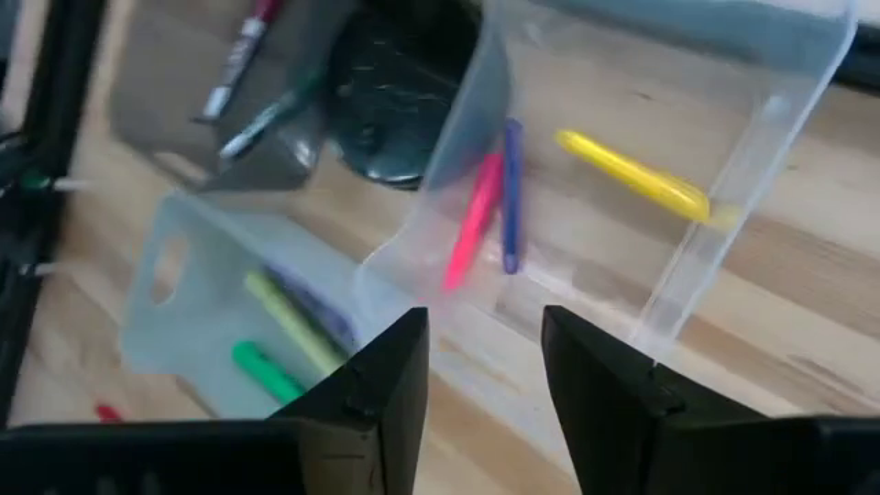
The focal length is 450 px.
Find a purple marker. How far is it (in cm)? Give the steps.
Location: (512, 205)
Opposite edges: (510, 273), (513, 120)
Span in the image = sqrt((513 - 510)^2 + (273 - 120)^2) = 153 px
Actual span ≈ 8.9 cm
Distance = focal length * actual span / span in the image = 450 * 8.9 / 153 = 26.2 cm
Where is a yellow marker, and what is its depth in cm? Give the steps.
Location: (655, 184)
Opposite edges: (559, 132), (708, 212)
Span in the image = sqrt((708 - 559)^2 + (212 - 132)^2) = 169 px
Actual span ≈ 8.7 cm
Distance = focal length * actual span / span in the image = 450 * 8.7 / 169 = 23.2 cm
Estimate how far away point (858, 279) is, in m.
0.198
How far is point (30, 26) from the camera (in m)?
0.519
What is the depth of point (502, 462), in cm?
27.7
